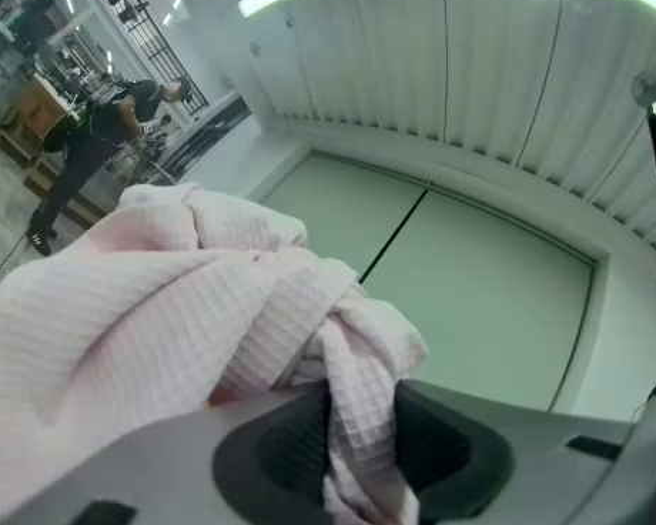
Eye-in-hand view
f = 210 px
(1) How far into the scene is pixel (x=263, y=183), counting from the camera?
Solution: approx. 8.5 feet
(2) Is pixel (x=462, y=117) further away from the camera than pixel (x=514, y=357)? Write 1 for yes and 0 for no.
Solution: 1
(3) Checking: how far is pixel (x=347, y=206) from my camera right now?
Solution: approx. 7.0 feet
(4) What's the spatial distance between pixel (x=347, y=206) and pixel (x=538, y=380)?
Solution: approx. 7.2 feet
(5) Ranking pixel (x=552, y=166) and pixel (x=538, y=380) by distance from the camera, which comes out farther?
Solution: pixel (x=552, y=166)
